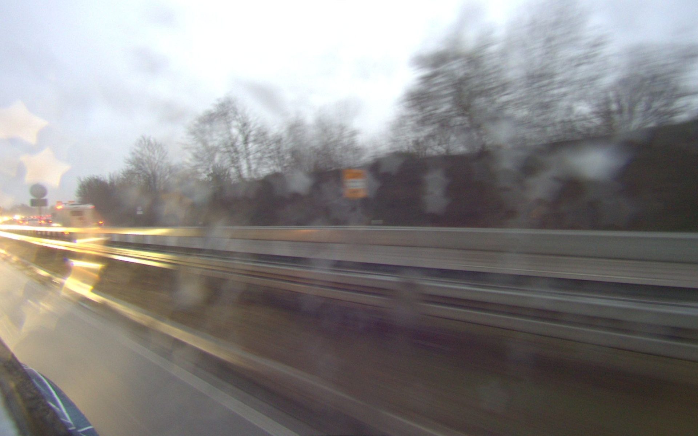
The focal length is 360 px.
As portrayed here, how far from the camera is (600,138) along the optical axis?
65.3 ft

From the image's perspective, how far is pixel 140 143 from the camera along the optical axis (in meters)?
58.0

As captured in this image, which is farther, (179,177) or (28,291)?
(179,177)

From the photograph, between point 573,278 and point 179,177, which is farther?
point 179,177

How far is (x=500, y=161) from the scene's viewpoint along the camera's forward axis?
23383 mm

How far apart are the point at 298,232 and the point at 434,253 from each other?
26946 mm

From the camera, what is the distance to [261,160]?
33303 mm

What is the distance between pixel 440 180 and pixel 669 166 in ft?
40.2

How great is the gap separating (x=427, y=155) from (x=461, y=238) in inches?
260

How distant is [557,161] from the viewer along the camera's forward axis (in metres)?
19.5

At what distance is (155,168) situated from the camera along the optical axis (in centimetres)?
6115

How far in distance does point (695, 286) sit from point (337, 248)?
328 centimetres

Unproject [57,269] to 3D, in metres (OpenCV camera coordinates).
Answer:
(-8.78, 1.57, 11.15)

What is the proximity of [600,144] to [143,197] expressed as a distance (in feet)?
182

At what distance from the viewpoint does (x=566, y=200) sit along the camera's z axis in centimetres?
1771

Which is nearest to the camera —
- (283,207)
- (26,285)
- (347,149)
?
(26,285)

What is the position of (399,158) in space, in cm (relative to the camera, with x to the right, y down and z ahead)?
(390, -389, 2513)

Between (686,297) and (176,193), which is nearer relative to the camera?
(686,297)

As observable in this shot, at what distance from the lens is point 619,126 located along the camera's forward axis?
54.3ft

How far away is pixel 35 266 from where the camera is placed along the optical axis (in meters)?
12.3

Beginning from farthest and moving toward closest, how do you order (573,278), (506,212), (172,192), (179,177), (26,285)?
(172,192) → (179,177) → (506,212) → (26,285) → (573,278)

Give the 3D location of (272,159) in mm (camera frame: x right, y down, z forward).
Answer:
(-6691, -5247, 34329)

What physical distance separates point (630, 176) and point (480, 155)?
891 cm
